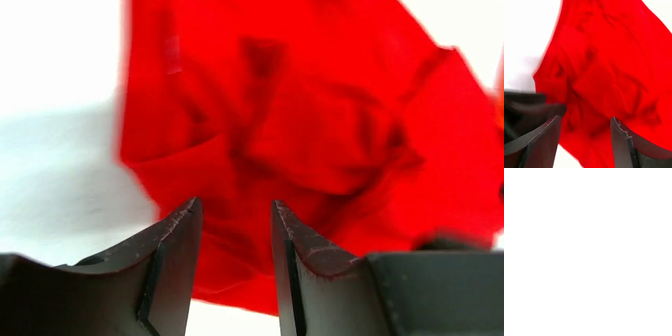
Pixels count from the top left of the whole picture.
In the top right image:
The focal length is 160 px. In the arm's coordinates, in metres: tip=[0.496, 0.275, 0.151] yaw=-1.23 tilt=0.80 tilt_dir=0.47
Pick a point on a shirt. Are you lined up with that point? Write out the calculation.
Shirt: at (633, 79)
Where the gripper would land, going straight down: (597, 106)
Error right in the picture ≈ 0.054 m
Error up in the picture ≈ 0.042 m
Picture right, in the arm's axes = (cos(yaw), sin(yaw)) = (cos(-1.23), sin(-1.23)) = (0.334, -0.942)
Picture up, in the arm's axes = (-sin(yaw), cos(yaw)) = (0.942, 0.334)
Move = error right * picture right + error up * picture up = 0.054 * (0.334, -0.942) + 0.042 * (0.942, 0.334) = (0.058, -0.037) m
Target = tip + move = (0.496, 0.275) + (0.058, -0.037) = (0.554, 0.238) m
Distance to move = sqrt(0.058^2 + (-0.037)^2) = 0.069 m
Lined up (within 0.02 m)? 0.069 >= 0.02, so no
